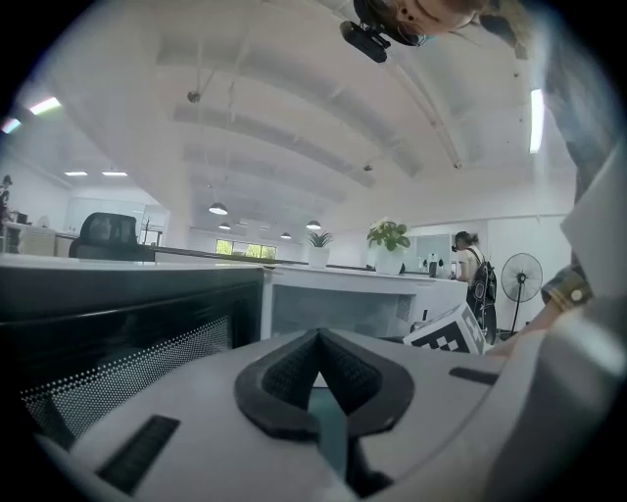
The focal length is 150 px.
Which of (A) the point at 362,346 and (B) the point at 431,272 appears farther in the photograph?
(B) the point at 431,272

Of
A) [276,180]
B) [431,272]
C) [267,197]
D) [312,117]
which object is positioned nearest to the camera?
[312,117]

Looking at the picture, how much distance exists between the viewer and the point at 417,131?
6.463 feet

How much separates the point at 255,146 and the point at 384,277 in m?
4.08

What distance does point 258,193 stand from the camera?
185.68 inches

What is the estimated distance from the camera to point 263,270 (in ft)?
0.73

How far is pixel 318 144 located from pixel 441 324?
380.8cm

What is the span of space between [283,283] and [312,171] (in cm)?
432.0

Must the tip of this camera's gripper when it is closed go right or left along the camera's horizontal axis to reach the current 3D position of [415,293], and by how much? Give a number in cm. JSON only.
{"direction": "right", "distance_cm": 19.1}

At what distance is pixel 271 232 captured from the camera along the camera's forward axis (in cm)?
614.7

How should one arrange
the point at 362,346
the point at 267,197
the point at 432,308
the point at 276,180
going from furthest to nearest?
the point at 267,197 > the point at 276,180 > the point at 432,308 > the point at 362,346

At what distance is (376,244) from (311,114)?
312.3 cm

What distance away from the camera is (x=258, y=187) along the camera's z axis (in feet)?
14.53

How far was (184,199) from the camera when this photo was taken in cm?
402.0

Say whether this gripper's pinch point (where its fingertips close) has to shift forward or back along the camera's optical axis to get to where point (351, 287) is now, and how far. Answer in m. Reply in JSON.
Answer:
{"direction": "forward", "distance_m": 0.138}

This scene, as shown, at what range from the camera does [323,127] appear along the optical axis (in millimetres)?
2464

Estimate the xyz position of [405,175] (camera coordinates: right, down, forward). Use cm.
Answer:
(238.8, -202.4, 333.2)

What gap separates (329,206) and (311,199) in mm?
850

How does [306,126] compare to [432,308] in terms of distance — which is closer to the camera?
[432,308]

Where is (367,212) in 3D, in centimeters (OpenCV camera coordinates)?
(165.7, -125.2, 443.7)

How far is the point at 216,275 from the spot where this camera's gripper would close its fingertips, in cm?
11.0

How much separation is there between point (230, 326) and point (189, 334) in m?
0.06

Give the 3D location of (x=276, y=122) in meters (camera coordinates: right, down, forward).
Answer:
(-0.782, -2.636, 2.378)

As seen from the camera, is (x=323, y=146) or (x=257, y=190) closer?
(x=323, y=146)

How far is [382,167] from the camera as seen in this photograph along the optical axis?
3281mm

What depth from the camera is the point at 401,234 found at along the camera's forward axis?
32.2 cm

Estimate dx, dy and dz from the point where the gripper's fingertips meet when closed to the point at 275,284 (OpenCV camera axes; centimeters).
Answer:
(-7.6, 0.3, 13.5)
